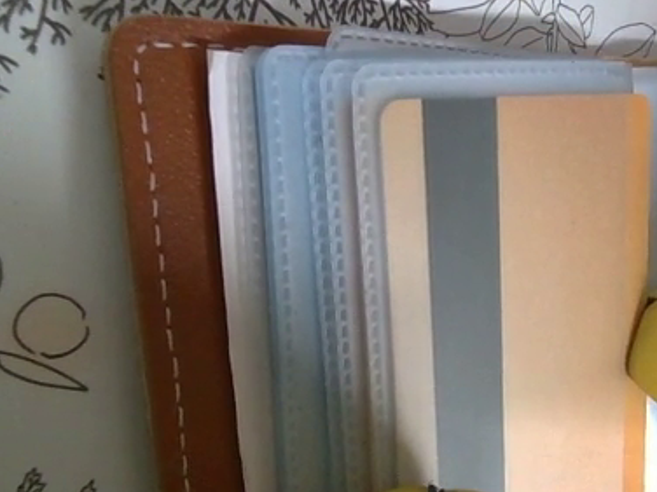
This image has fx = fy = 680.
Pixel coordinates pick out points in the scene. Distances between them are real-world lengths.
The Euclidean distance from pixel (605, 409) to pixel (518, 471) measures 0.022 metres.
From the viewpoint of this photo, pixel (88, 234) is 0.080 metres away.
Pixel (556, 30) lies at roughly 0.116 metres from the camera.
Comparing pixel (320, 161) and pixel (605, 409), the smaller distance from the camera belongs to pixel (320, 161).
Pixel (518, 471) has a depth from the camera of 0.101 metres.
